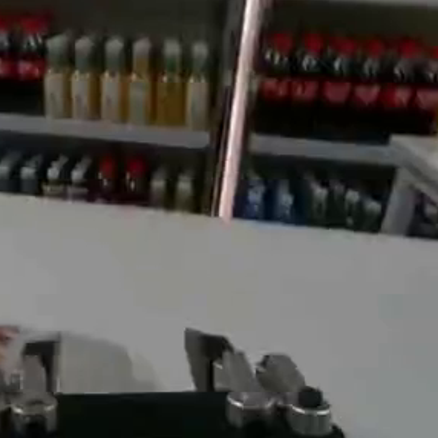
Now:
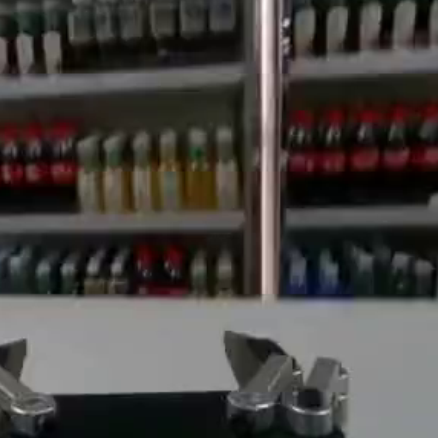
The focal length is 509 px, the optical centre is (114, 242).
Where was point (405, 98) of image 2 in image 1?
[385, 33]
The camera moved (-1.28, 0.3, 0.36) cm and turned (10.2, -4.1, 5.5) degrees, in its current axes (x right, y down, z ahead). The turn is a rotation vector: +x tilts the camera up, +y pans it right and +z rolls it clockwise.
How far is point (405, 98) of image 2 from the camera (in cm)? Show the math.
Match in image 1: (385, 33)
Lens distortion: small
Corrected for the turn = (385, 33) rotated by (-10.2, 4.1, -5.5) degrees = (399, 101)
Disparity in x = 399 − 405 = -6 px, too small to triangulate
Depth by eye ≈ 116.0 cm
